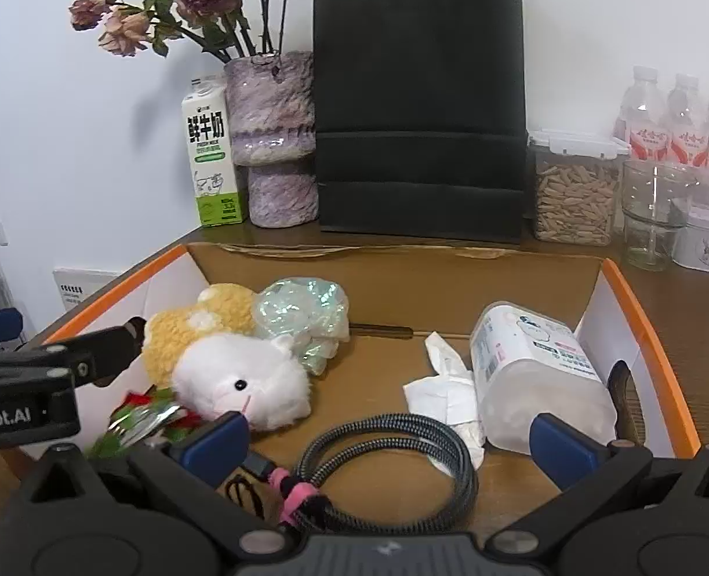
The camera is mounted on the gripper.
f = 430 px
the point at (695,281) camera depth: 14.0 inches
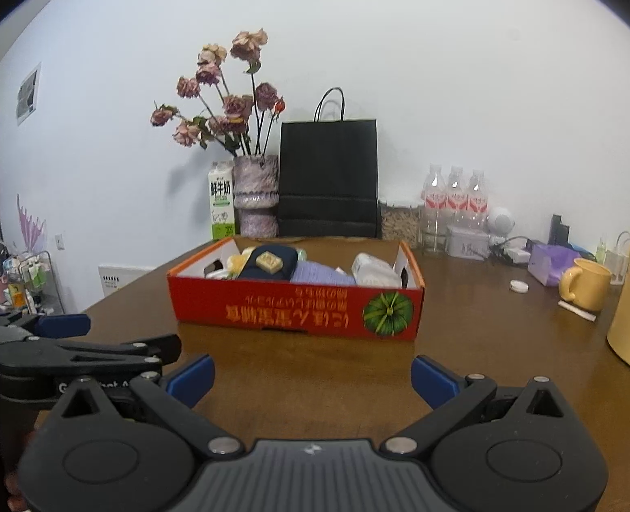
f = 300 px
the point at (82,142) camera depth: 40.5 inches
